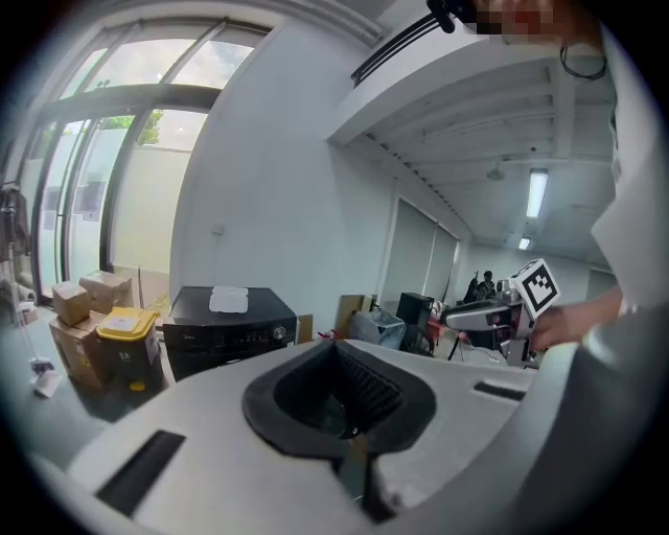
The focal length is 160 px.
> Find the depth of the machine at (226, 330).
54.6 centimeters
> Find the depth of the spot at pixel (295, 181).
140.4 centimeters
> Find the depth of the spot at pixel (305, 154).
140.5 centimeters
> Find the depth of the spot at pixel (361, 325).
185.1 centimeters
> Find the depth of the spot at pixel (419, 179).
233.9 centimeters
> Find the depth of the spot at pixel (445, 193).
258.4 centimeters
